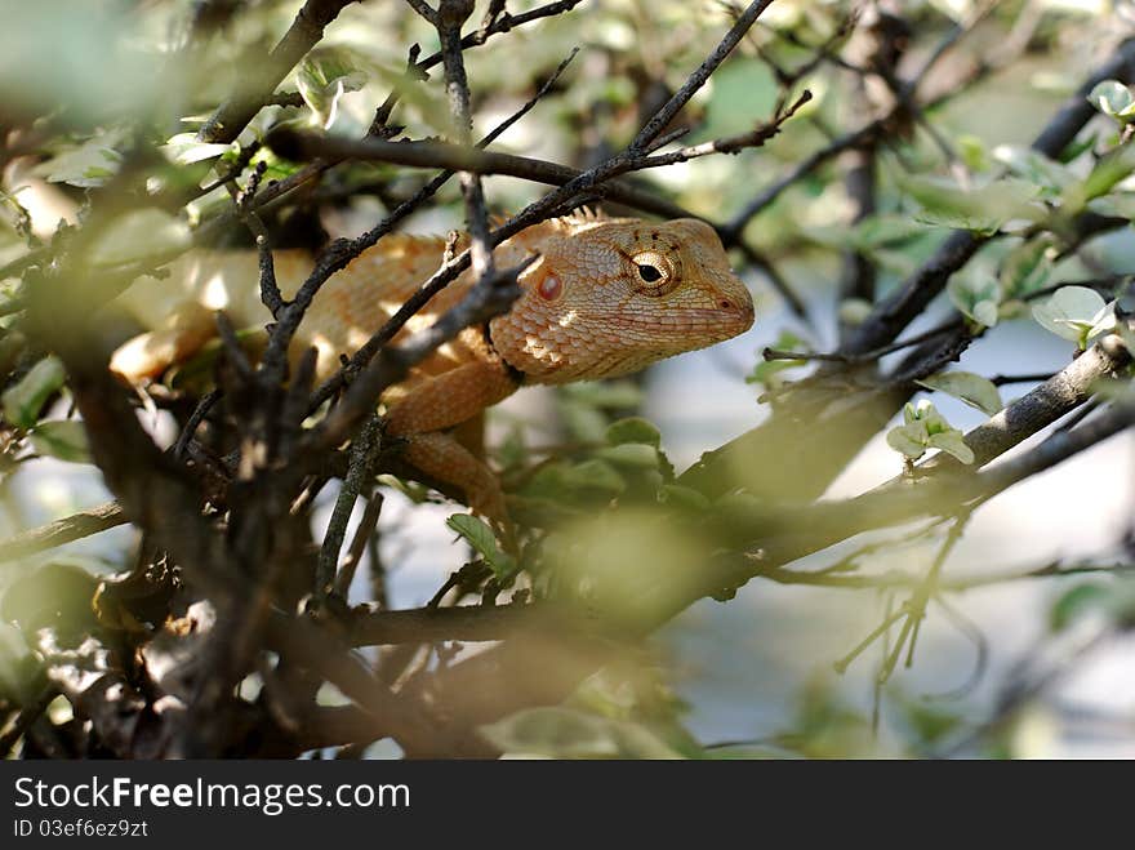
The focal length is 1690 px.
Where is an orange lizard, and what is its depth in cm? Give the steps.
Location: (539, 338)
Endpoints: (116, 354), (751, 307)
Size in pixels = √((751 - 116)² + (354 - 307)²) = 637 px
Physical size ≈ 7.8 cm
Distance from the camera = focal length · physical size / size in pixels = 1690 · 7.8 / 637 = 20.7 cm
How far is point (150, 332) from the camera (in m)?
0.239
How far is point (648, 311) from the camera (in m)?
0.199
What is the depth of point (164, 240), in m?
0.153
